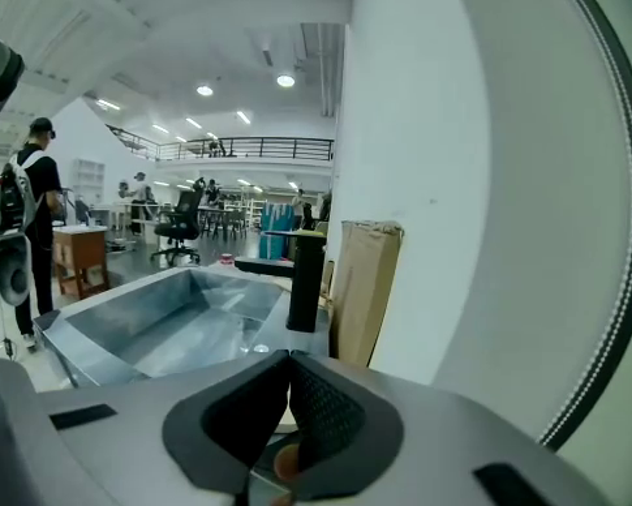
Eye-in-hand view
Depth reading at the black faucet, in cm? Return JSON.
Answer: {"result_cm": 32.4}
